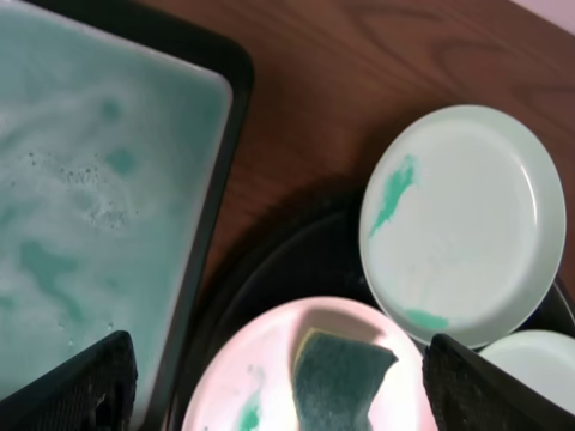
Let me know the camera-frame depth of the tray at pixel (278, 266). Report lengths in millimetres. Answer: 278
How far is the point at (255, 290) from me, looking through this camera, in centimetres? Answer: 27.0
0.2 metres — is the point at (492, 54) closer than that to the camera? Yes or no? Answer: No.
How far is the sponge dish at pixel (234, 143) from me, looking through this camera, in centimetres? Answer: 27.7
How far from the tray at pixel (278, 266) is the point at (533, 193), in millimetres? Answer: 219
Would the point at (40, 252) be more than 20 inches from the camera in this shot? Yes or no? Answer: No.
